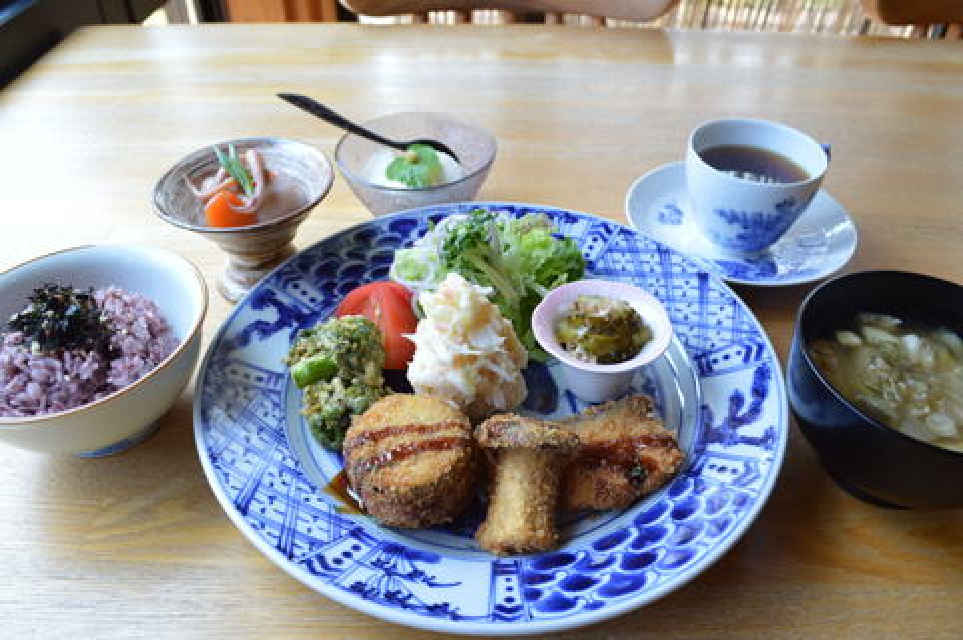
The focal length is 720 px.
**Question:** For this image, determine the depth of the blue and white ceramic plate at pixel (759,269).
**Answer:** 42.0 cm.

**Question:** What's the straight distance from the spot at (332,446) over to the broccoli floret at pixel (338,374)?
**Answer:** 3.6 cm.

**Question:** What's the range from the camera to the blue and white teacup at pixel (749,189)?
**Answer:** 39.8 cm.

